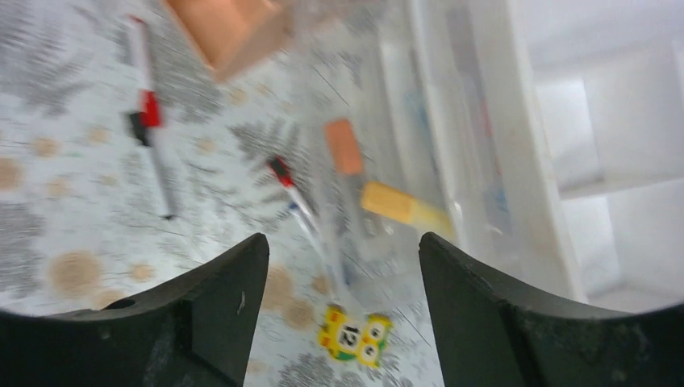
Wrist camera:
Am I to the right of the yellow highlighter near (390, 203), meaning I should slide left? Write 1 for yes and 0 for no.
0
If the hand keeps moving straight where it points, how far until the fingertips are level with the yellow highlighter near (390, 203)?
Approx. 88 millimeters
